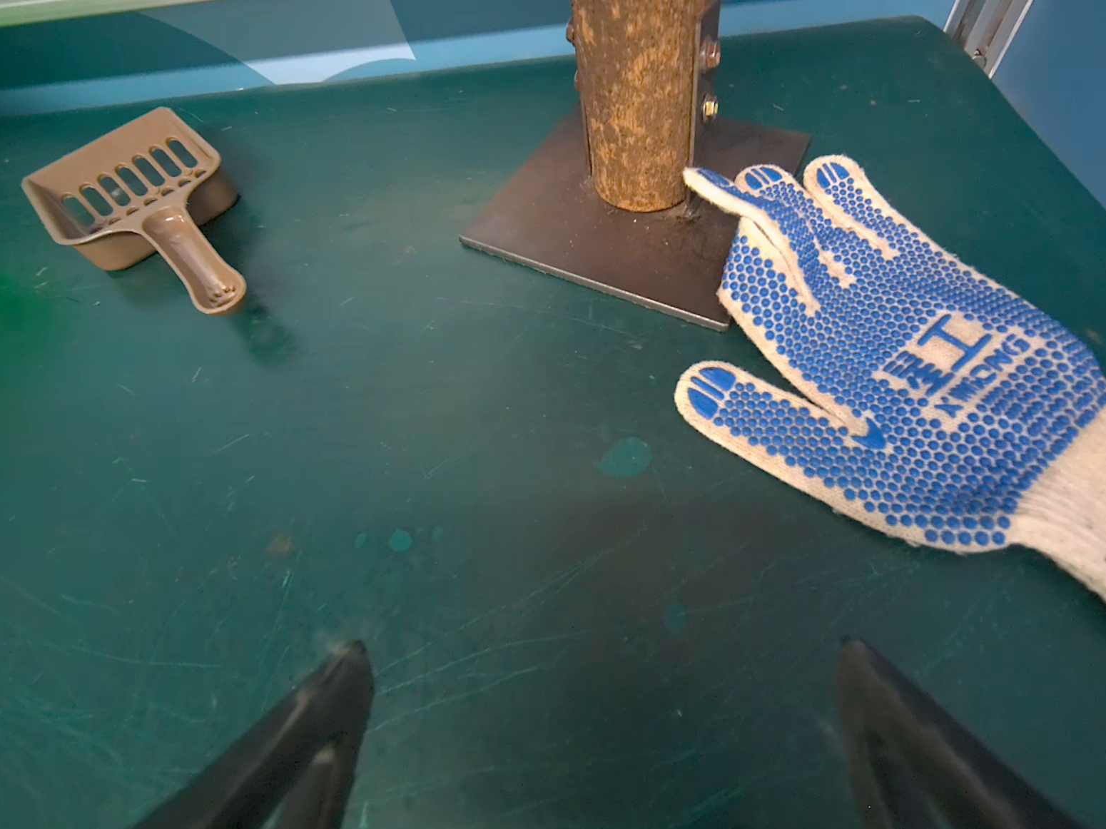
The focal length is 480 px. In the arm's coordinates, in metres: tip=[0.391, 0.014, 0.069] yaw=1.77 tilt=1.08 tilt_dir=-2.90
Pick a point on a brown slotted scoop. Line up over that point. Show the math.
Brown slotted scoop: at (132, 194)
Going straight down, the gripper lands at: (606, 716)
Offset right in the image ≈ -0.286 m
Offset up in the image ≈ 0.252 m
Image right, in the arm's axes = (cos(yaw), sin(yaw)) = (cos(1.77), sin(1.77)) = (-0.198, 0.980)
Image up, in the arm's axes = (-sin(yaw), cos(yaw)) = (-0.980, -0.198)
Move = offset right × image right + offset up × image up = -0.286 × (-0.198, 0.980) + 0.252 × (-0.980, -0.198) = (-0.190, -0.330) m
New position = tip + move = (0.391, 0.014) + (-0.190, -0.330) = (0.201, -0.316) m
Distance to move = √((-0.190)² + (-0.330)²) = 0.381 m
Already lined up (within 0.02 m)? 0.381 ≥ 0.02, so no
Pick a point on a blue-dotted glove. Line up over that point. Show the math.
Blue-dotted glove: at (960, 432)
Going straight down, the gripper lands at: (606, 716)
Offset right in the image ≈ 0.129 m
Offset up in the image ≈ 0.082 m
Image right, in the arm's axes = (cos(yaw), sin(yaw)) = (cos(1.77), sin(1.77)) = (-0.198, 0.980)
Image up, in the arm's axes = (-sin(yaw), cos(yaw)) = (-0.980, -0.198)
Move = offset right × image right + offset up × image up = 0.129 × (-0.198, 0.980) + 0.082 × (-0.980, -0.198) = (-0.106, 0.110) m
New position = tip + move = (0.391, 0.014) + (-0.106, 0.110) = (0.285, 0.124) m
Distance to move = √((-0.106)² + 0.110²) = 0.153 m
Already lined up (within 0.02 m)? 0.153 ≥ 0.02, so no
